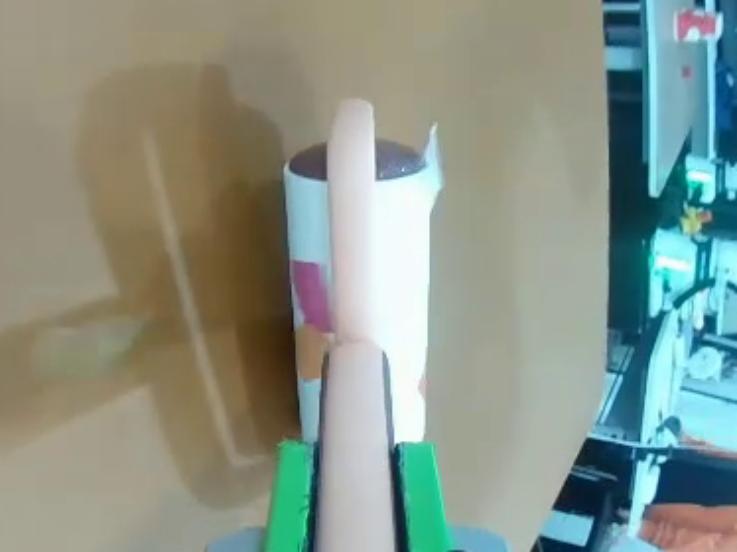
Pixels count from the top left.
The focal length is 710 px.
Input: delta depth the spot at [665, 170] vs the spot at [568, 357]?
Options: 47.9 centimetres | 97.4 centimetres
Output: 97.4 centimetres
Input: Estimate how far from the lens the spot at [619, 310] is.
Options: 161.4 centimetres | 308.6 centimetres
Output: 161.4 centimetres
Input: farther from camera: the spot at [221, 432] or the spot at [434, 231]?
Options: the spot at [434, 231] | the spot at [221, 432]
Output: the spot at [434, 231]
Input: Is the separation between the spot at [176, 288] and the camera under 10 centimetres?
Options: Yes | No
Output: No
Input: please estimate depth for the spot at [239, 105]
Options: 11.5 centimetres | 20.3 centimetres
Output: 20.3 centimetres
